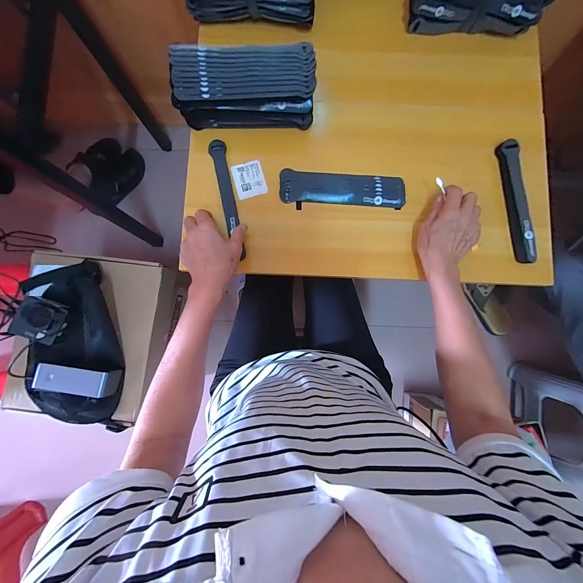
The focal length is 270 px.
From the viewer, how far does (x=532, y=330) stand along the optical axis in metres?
0.963

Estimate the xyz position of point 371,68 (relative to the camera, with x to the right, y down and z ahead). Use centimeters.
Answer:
(16.1, -44.8, 55.1)

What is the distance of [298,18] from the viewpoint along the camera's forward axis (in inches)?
17.70

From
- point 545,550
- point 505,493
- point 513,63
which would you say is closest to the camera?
point 545,550

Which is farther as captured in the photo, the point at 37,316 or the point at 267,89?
the point at 37,316

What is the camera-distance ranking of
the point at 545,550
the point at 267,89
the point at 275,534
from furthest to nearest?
the point at 267,89, the point at 545,550, the point at 275,534

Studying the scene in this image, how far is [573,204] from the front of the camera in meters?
0.955

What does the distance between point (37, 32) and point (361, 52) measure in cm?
60.2

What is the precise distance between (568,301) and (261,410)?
0.732 meters

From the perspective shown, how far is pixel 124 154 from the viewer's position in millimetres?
979

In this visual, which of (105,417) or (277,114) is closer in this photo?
(277,114)

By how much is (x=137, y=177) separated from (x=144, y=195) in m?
0.064

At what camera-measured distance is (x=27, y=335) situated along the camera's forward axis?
0.511 metres

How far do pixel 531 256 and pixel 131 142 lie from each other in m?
1.264

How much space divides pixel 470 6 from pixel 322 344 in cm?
60.6

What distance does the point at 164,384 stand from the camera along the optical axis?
1.049 ft

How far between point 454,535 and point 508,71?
0.680 meters

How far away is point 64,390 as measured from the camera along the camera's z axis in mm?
502

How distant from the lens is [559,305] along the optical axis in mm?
628

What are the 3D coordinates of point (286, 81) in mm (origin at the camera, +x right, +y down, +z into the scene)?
(-8, -303, 397)

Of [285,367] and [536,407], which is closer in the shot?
[285,367]

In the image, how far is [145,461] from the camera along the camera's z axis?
0.276 m

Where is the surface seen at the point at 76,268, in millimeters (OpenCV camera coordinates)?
(-434, -47, 553)
